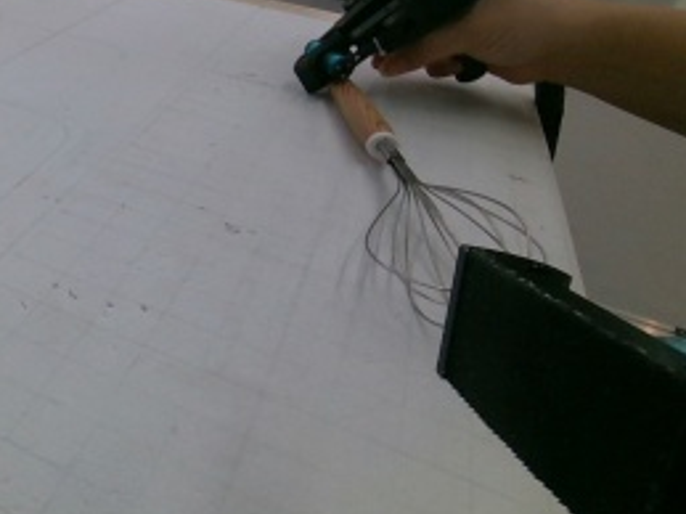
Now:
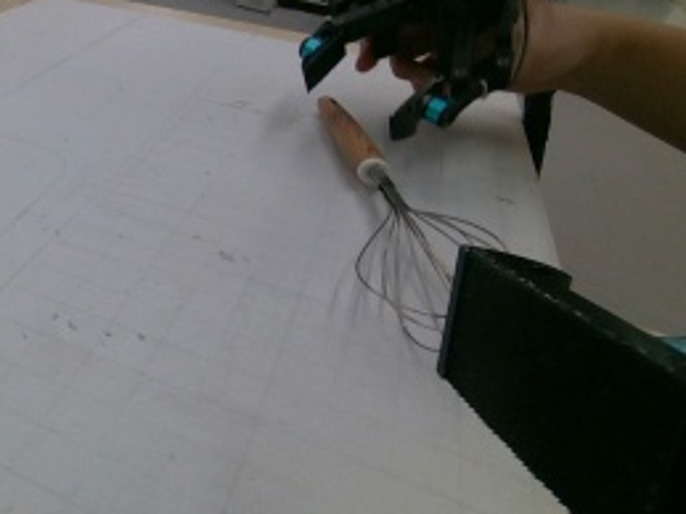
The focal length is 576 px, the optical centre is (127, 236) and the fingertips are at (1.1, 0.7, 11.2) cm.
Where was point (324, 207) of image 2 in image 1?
[332, 181]
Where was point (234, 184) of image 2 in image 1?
[240, 155]
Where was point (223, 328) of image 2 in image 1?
[228, 300]
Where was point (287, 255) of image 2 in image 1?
[294, 228]
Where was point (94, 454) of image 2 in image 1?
[94, 425]
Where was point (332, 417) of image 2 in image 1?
[339, 392]
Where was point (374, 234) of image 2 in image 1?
[384, 208]
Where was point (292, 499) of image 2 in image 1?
[298, 475]
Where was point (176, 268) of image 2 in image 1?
[180, 239]
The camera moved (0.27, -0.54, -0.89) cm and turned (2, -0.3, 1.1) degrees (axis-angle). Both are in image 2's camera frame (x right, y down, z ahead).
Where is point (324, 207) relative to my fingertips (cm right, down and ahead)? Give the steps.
Same point in image 1: (332, 181)
Lens distortion: small
Corrected for the turn = (332, 181) rotated by (-2, 0.3, -1.1) degrees = (334, 197)
Parallax in x = 334 - 324 = 10 px
Pixels from centre = 334 - 127 = 207 px
Depth = (focal length * move right - pixels from centre * move ahead) / parallax = (576 * 0.27 - 207 * (-0.89)) / 10 = (155.52 - (-184.23)) / 10 = 339.75 / 10 = 34.0 cm
Right of the camera = (x - centre x) * depth / focal length = (324 - 127) * 34.0 / 576 = 11.6 cm
Down from the camera = (y - centre y) * depth / focal length = (207 - 236) * 34.0 / 576 = -1.7 cm
From the fingertips = (right, down, depth) - fingertips = (11.6, -1.7, 34.0) - (1.1, 0.7, 11.2) = (10.5, -2.4, 22.8) cm
Between the fingers? no
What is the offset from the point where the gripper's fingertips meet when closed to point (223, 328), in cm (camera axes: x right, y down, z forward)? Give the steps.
Same point in image 1: (228, 300)
Lens distortion: small
Corrected for the turn = (228, 300) rotated by (-2, 0.3, -1.1) degrees = (233, 319)
Parallax in x = 233 - 223 = 10 px
Pixels from centre = 233 - 127 = 106 px
Depth = (focal length * move right - pixels from centre * move ahead) / parallax = (576 * 0.27 - 106 * (-0.89)) / 10 = (155.52 - (-94.34)) / 10 = 249.86 / 10 = 25.0 cm
Right of the camera = (x - centre x) * depth / focal length = (223 - 127) * 25.0 / 576 = 4.2 cm
Down from the camera = (y - centre y) * depth / focal length = (328 - 236) * 25.0 / 576 = 4.0 cm
From the fingertips = (right, down, depth) - fingertips = (4.2, 4.0, 25.0) - (1.1, 0.7, 11.2) = (3.1, 3.3, 13.8) cm
Between the fingers? no
